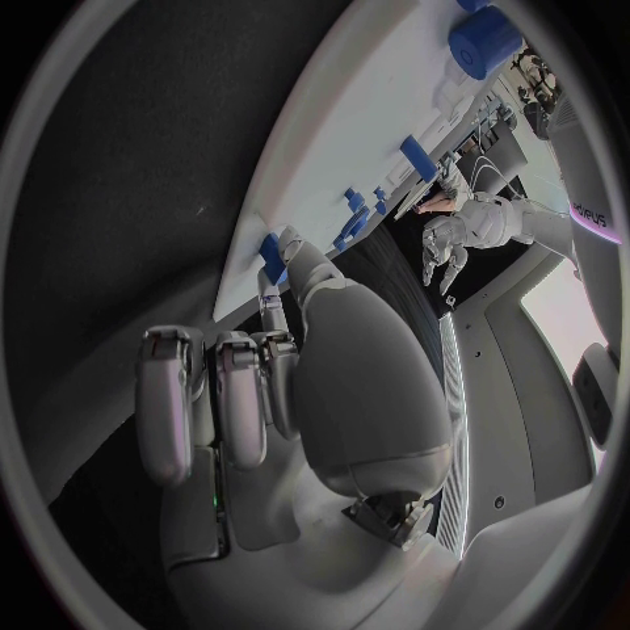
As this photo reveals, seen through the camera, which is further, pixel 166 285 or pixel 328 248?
pixel 328 248

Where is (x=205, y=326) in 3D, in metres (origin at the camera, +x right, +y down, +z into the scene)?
(-0.109, 0.009, 0.167)

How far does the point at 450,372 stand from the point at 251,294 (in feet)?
8.560

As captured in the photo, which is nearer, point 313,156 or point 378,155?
point 313,156

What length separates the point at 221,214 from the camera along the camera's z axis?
3.18 inches

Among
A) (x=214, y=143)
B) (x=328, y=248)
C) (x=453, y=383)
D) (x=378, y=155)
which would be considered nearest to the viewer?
(x=214, y=143)

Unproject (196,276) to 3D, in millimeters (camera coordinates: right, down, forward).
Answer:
(-74, -20, 100)

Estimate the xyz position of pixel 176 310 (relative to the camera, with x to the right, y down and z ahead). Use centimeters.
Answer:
(-9.5, -0.3, 10.5)

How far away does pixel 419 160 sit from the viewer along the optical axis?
11.2 centimetres

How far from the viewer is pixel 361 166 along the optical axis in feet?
0.352

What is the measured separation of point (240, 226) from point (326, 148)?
58mm

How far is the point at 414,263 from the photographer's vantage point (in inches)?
106.43

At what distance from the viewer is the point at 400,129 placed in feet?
0.299

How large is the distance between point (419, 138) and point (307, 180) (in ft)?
0.722

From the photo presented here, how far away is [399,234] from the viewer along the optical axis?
2.675 m

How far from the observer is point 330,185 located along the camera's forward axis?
0.101 metres

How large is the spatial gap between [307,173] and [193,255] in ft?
0.232

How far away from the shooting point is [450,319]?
99.30 inches

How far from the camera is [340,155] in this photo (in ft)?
0.257

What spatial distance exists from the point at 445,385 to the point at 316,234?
8.048ft

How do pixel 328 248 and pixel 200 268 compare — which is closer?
pixel 200 268

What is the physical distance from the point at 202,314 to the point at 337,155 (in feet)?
0.479

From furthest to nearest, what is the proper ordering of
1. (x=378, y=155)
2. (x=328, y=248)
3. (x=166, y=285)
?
(x=328, y=248) → (x=378, y=155) → (x=166, y=285)
